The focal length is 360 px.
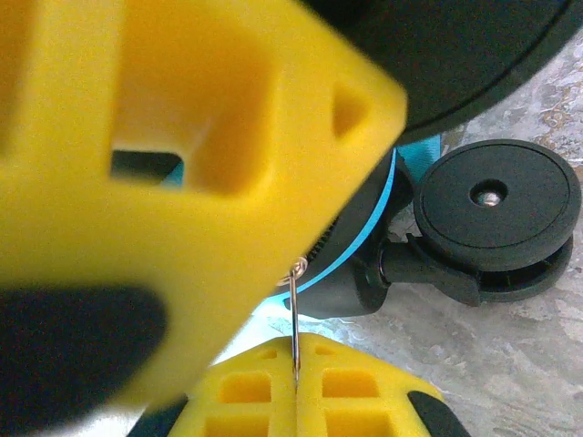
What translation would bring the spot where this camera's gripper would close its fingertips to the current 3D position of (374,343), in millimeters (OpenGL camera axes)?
(40, -28, -86)

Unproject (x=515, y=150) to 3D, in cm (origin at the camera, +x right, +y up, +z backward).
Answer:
(8.2, 2.5, -13.0)

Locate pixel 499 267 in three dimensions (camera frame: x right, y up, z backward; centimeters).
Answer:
(6.9, -1.6, -11.8)

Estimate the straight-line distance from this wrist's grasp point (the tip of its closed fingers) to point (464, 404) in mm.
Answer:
99

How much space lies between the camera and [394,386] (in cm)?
6.5

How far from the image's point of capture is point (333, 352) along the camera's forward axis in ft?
0.26

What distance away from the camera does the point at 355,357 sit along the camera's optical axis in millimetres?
78

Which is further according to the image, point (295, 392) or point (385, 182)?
point (385, 182)

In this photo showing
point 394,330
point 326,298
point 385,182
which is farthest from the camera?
point 394,330

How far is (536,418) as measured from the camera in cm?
13.4

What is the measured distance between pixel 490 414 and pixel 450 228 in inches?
3.18

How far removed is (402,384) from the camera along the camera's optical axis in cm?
6.6

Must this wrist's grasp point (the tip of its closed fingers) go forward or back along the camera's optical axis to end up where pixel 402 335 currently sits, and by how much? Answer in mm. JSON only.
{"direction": "forward", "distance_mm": 81}

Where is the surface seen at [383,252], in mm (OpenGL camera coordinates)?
(36, -13, -141)

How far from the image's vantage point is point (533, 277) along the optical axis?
0.13 m

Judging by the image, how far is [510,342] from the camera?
0.487 feet

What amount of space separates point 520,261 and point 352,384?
7.7cm

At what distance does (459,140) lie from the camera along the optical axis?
0.20 m

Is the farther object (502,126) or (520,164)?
(502,126)

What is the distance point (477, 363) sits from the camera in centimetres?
15.2

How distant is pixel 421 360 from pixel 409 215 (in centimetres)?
7.6

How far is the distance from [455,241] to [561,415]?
0.08m

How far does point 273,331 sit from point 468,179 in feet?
0.46

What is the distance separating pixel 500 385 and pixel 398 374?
105 millimetres

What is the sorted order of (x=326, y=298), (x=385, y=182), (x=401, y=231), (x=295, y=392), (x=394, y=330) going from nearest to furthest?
1. (x=295, y=392)
2. (x=385, y=182)
3. (x=326, y=298)
4. (x=394, y=330)
5. (x=401, y=231)

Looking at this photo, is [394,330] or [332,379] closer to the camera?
[332,379]

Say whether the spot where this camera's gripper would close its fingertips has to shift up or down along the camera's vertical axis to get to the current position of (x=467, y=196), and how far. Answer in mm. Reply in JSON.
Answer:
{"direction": "up", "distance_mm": 44}
